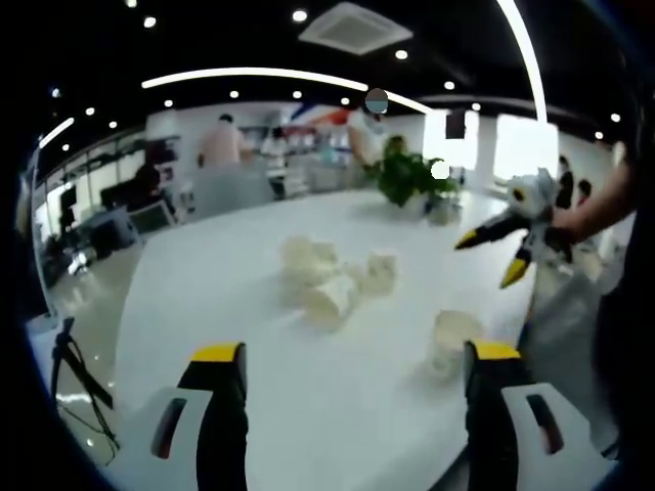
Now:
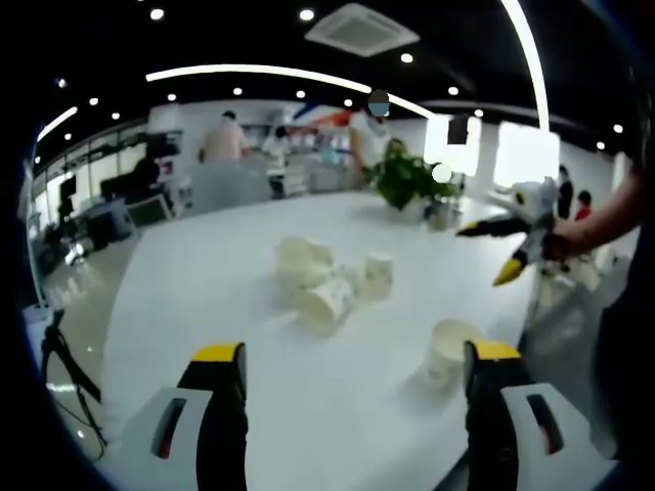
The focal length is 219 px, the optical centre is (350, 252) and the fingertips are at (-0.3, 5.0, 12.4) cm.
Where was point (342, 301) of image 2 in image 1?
[347, 297]
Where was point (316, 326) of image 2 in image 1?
[322, 323]
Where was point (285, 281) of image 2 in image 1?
[289, 280]
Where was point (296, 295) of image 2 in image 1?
[301, 293]
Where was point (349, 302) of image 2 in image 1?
[353, 298]
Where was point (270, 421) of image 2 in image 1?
[278, 417]
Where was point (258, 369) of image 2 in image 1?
[260, 368]
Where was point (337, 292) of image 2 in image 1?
[341, 288]
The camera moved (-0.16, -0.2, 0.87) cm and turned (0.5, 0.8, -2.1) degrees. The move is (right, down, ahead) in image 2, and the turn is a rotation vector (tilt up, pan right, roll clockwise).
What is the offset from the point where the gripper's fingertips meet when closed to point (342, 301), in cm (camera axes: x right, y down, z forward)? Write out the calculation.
Same point in image 1: (347, 297)
Lens distortion: small
Corrected for the turn = (347, 297) rotated by (-0.5, -0.8, 2.1) degrees = (342, 299)
Disparity in y = 299 - 301 = -2 px, too small to triangulate
Depth ≈ 33.5 cm
Right of the camera ≈ -1.2 cm
Down from the camera ≈ 7.7 cm
Offset = (right, down, depth) - fingertips = (-1.2, 7.7, 33.5) - (-0.3, 5.0, 12.4) = (-0.9, 2.7, 21.1) cm
Between the fingers? no
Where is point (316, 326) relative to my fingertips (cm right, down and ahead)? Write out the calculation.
Same point in image 1: (322, 323)
Lens distortion: small
Corrected for the turn = (322, 323) rotated by (-0.5, -0.8, 2.1) degrees = (316, 324)
Disparity in y = 324 - 326 = -2 px, too small to triangulate
Depth ≈ 34.1 cm
Right of the camera ≈ -5.5 cm
Down from the camera ≈ 12.3 cm
Offset = (right, down, depth) - fingertips = (-5.5, 12.3, 34.1) - (-0.3, 5.0, 12.4) = (-5.2, 7.3, 21.7) cm
Between the fingers? no
